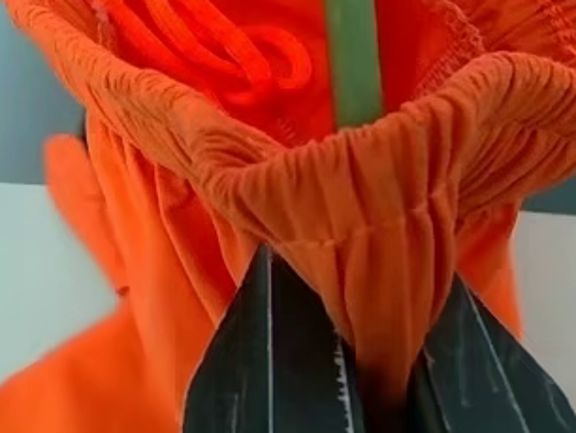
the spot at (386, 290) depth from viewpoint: 0.06 m
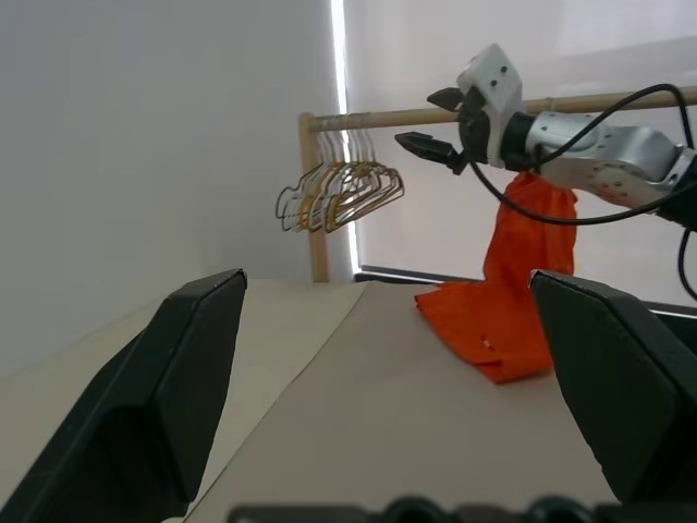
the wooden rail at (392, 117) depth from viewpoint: 0.77 m
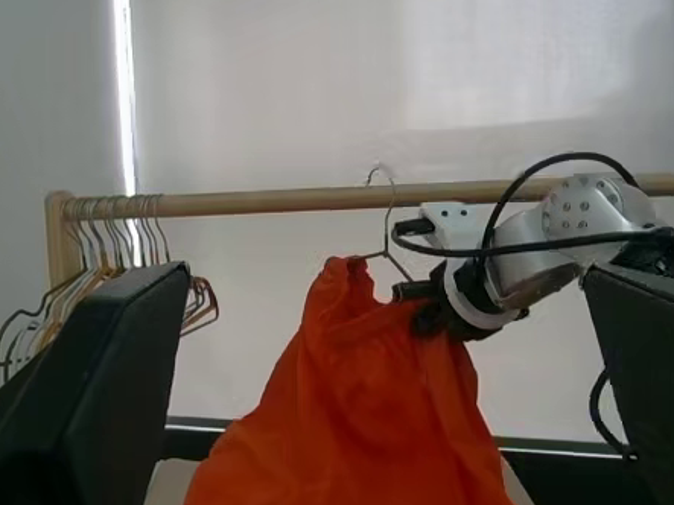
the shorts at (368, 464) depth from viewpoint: 0.53 m
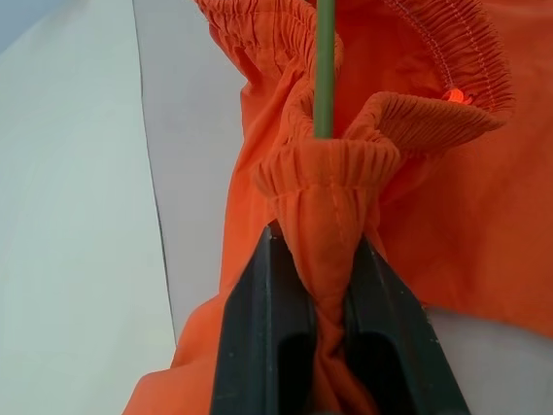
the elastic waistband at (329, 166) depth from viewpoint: 0.06 m
